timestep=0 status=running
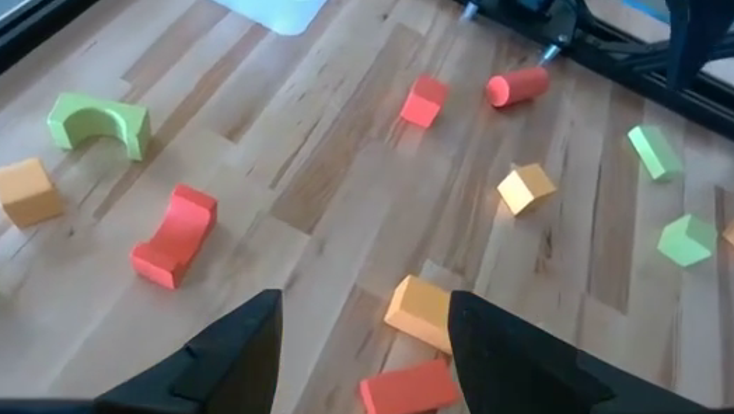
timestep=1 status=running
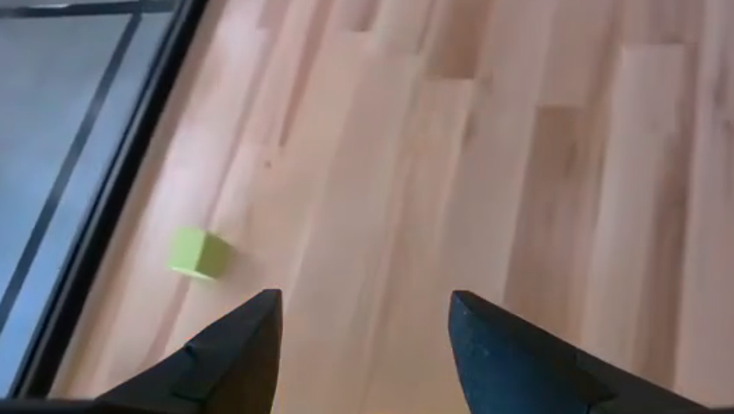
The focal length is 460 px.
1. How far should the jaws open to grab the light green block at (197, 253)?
4.7 cm, roughly.
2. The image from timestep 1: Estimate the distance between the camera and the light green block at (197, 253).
32.9 cm or so.
